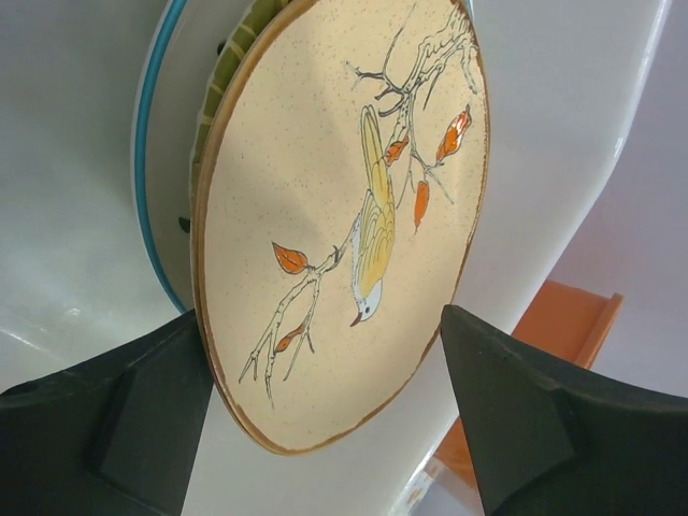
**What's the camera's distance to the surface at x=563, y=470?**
Approx. 7.1 centimeters.

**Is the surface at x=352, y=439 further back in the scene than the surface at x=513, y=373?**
Yes.

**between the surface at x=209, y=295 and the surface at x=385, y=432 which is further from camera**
The surface at x=385, y=432.

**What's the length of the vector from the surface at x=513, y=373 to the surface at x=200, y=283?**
Approx. 8.0 centimeters.

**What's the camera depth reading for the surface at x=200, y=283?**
Approx. 11.4 centimeters.

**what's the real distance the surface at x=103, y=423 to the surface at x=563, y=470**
Approx. 8.1 centimeters.

